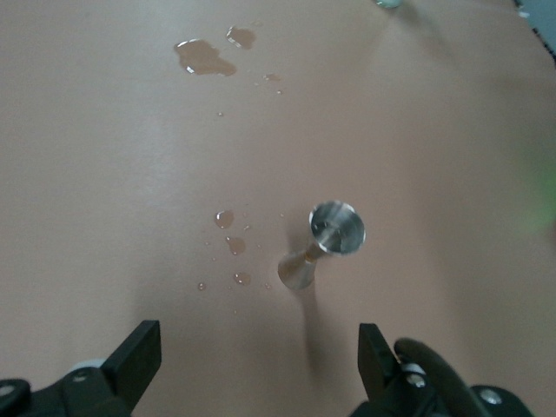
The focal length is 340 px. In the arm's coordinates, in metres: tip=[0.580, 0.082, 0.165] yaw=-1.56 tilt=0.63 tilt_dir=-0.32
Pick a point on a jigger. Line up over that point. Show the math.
Jigger: pixel (336, 228)
Going straight down, the gripper lands at: (228, 367)
Error right in the picture ≈ 0.080 m
Error up in the picture ≈ 0.105 m
Picture right, in the arm's axes = (cos(yaw), sin(yaw)) = (cos(-1.56), sin(-1.56)) = (0.011, -1.000)
Picture up, in the arm's axes = (-sin(yaw), cos(yaw)) = (1.000, 0.011)
Move = error right × picture right + error up × picture up = 0.080 × (0.011, -1.000) + 0.105 × (1.000, 0.011) = (0.106, -0.079) m
Goal = tip + move = (0.580, 0.082) + (0.106, -0.079) = (0.686, 0.003) m
Distance to move = √(0.106² + (-0.079)²) = 0.132 m
Lined up already (within 0.02 m)? 0.132 ≥ 0.02, so no
